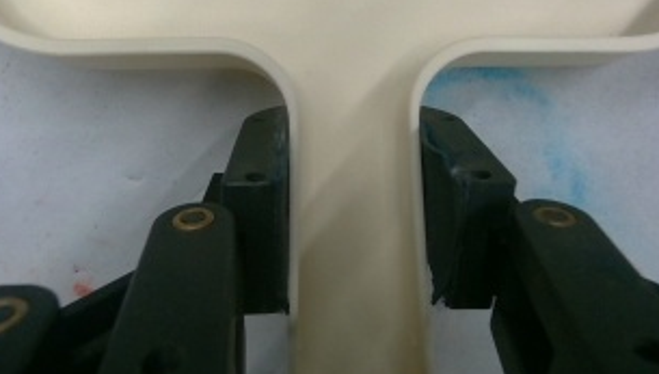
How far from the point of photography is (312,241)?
9.8cm

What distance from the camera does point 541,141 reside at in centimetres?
11.2

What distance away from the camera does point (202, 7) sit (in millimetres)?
103

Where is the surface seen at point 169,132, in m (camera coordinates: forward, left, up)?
(0.111, 0.038, 0.013)

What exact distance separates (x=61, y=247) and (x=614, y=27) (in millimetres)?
136

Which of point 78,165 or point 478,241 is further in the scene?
point 78,165

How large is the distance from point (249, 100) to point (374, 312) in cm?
5.2

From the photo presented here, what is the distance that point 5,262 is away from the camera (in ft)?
0.357

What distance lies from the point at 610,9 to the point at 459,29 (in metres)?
0.034

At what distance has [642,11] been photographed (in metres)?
0.103

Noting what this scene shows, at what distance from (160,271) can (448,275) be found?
1.72 inches

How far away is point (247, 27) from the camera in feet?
0.336

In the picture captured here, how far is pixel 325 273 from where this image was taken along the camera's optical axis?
9.7 centimetres

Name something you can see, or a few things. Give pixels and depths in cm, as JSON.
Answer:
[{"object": "short handle", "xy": [353, 243], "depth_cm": 9.8}, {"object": "faint blue stain", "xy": [565, 167], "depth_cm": 11.2}]

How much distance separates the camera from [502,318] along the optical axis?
0.070m

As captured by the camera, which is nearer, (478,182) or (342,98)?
(478,182)

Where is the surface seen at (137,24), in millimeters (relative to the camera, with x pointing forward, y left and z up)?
(103, 43, 36)
